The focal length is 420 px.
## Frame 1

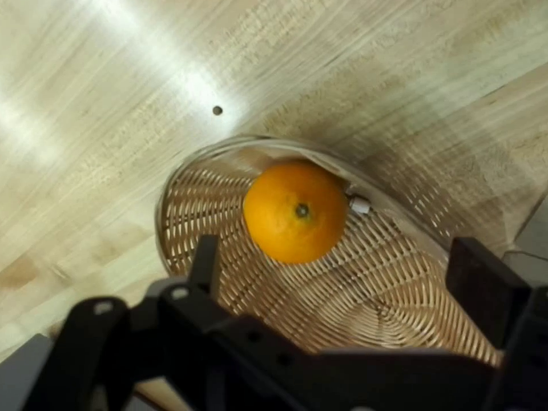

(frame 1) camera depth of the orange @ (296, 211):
21 cm.
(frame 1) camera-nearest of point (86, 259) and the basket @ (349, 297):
The basket @ (349, 297).
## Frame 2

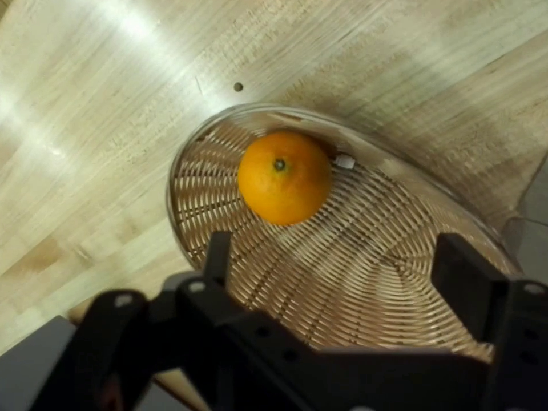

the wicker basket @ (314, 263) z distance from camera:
31 cm.
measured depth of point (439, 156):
25 cm.
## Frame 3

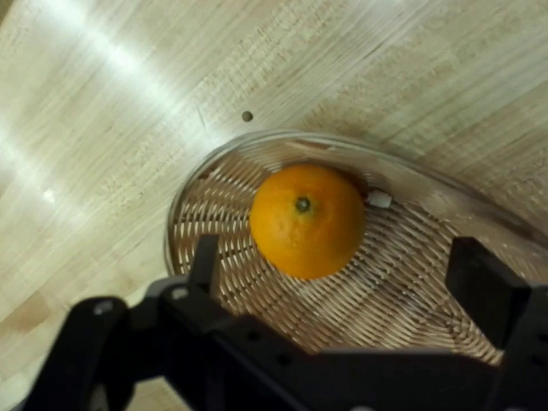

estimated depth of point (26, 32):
28 cm.
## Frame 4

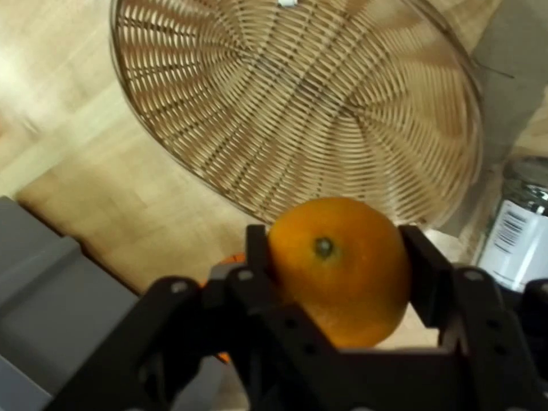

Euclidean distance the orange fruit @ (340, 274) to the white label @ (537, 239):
14 cm.
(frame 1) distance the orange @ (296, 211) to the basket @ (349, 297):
10 cm.
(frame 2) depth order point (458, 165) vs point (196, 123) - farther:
Point (196, 123).
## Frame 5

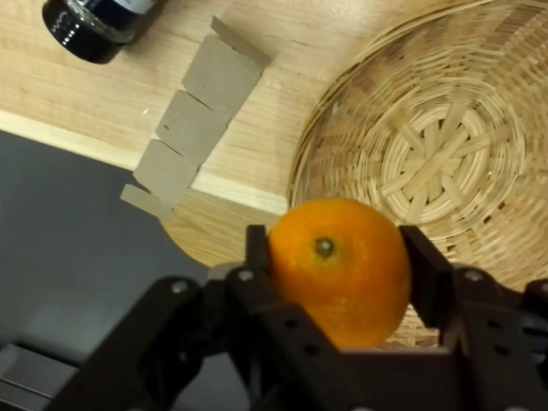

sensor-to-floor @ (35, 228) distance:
175 cm.
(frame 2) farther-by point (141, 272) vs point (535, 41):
18 cm.
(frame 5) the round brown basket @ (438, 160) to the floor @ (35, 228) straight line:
185 cm.
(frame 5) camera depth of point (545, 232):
27 cm.
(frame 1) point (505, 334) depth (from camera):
13 cm.
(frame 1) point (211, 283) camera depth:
12 cm.
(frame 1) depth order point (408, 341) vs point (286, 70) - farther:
Point (408, 341).
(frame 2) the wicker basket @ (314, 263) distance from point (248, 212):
6 cm.
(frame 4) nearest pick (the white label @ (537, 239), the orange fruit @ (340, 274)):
The orange fruit.
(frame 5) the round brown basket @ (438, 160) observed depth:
28 cm.
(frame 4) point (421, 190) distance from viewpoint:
28 cm.
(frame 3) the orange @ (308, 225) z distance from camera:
19 cm.
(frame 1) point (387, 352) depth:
10 cm.
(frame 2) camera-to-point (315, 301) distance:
30 cm.
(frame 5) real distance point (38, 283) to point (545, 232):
212 cm.
